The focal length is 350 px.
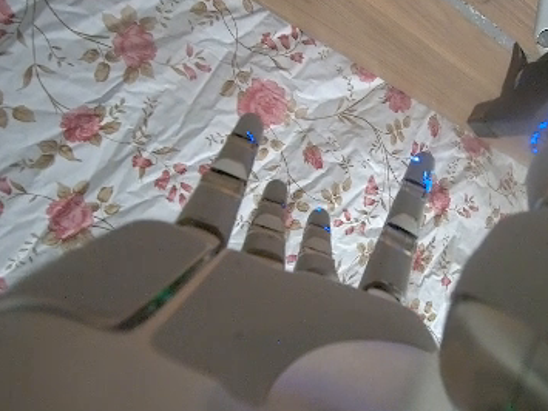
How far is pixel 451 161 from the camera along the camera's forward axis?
0.589 metres

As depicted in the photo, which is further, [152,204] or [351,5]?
[152,204]

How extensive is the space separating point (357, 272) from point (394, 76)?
0.331m

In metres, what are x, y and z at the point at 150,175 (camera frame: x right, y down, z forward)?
(-0.173, -0.043, 0.576)

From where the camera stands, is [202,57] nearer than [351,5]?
No

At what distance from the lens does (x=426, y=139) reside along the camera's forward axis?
58.9 cm

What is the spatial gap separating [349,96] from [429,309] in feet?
1.248

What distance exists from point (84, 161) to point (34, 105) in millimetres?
92

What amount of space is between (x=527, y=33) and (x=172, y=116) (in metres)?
0.510

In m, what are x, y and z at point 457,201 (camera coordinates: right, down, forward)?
(0.344, -0.006, 0.588)

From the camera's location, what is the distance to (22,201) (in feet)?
1.887

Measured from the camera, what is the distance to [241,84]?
577mm

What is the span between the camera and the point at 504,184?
1.941 ft

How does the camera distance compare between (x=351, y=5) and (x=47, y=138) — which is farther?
(x=47, y=138)

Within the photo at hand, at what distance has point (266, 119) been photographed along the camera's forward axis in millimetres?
578

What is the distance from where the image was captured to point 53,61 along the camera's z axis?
1.879 ft

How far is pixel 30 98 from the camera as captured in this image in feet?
1.881

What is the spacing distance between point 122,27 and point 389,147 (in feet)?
1.458

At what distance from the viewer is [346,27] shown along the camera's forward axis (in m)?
0.570

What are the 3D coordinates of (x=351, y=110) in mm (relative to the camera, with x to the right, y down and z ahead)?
(136, -153, 584)

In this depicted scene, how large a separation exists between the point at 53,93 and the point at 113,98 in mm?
73
